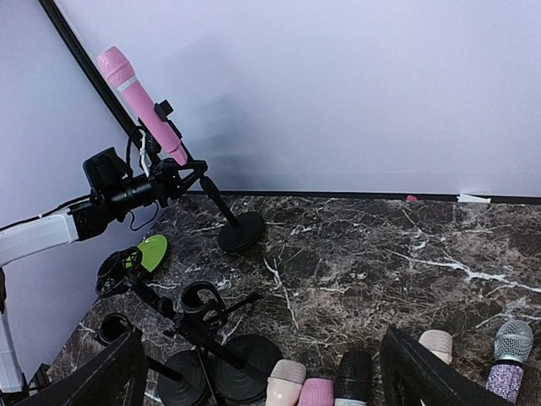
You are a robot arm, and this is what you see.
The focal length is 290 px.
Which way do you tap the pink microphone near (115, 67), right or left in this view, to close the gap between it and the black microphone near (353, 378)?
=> Right.
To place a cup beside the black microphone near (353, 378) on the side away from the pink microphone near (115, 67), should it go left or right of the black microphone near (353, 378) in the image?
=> Right.
